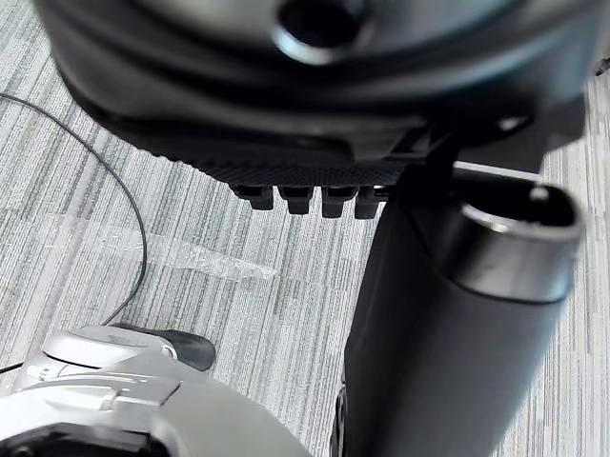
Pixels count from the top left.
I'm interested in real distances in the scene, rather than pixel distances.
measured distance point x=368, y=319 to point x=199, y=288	23 in
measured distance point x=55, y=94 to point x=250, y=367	27 in
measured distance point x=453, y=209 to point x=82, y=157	28 in
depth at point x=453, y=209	2 in
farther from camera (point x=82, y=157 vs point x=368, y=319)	Point x=82, y=157
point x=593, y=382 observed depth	36 in
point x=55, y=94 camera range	22 in
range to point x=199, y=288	23 in
